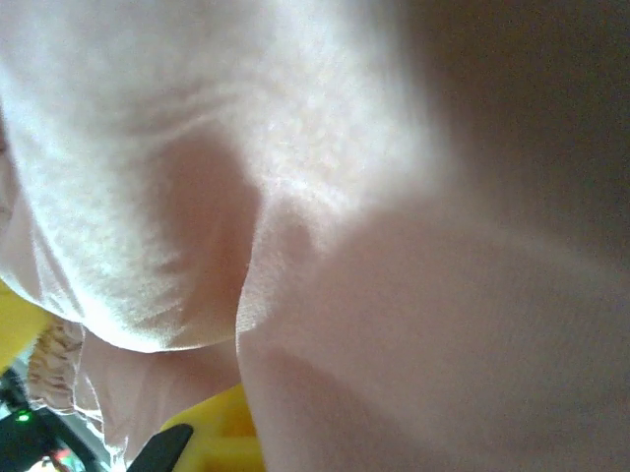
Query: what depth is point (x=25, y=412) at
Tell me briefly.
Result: 422 mm, roughly.
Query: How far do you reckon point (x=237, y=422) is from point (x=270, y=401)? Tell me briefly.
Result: Just about 7 mm.
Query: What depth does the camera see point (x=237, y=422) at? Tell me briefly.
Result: 70 mm.
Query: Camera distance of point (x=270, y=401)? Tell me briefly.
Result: About 73 mm.
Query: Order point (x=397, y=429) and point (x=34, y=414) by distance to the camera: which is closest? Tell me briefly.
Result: Closer: point (x=397, y=429)
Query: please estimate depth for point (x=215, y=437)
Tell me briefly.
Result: It's about 61 mm away.
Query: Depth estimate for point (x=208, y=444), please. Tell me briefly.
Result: Close to 58 mm.
